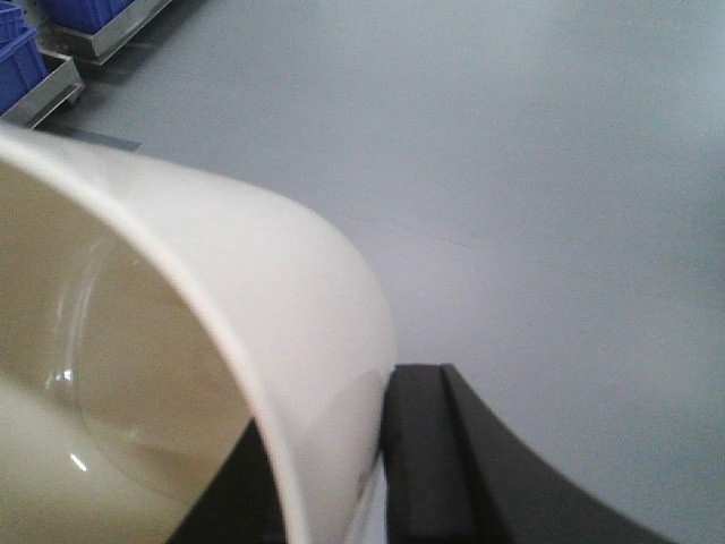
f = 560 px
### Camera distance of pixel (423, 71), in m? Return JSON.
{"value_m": 1.9}

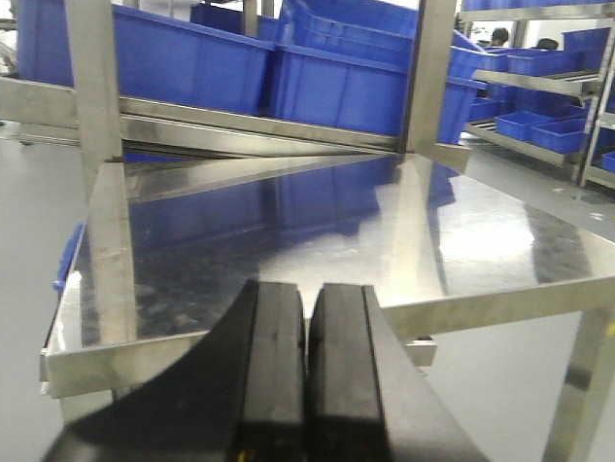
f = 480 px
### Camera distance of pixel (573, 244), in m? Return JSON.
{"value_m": 0.6}

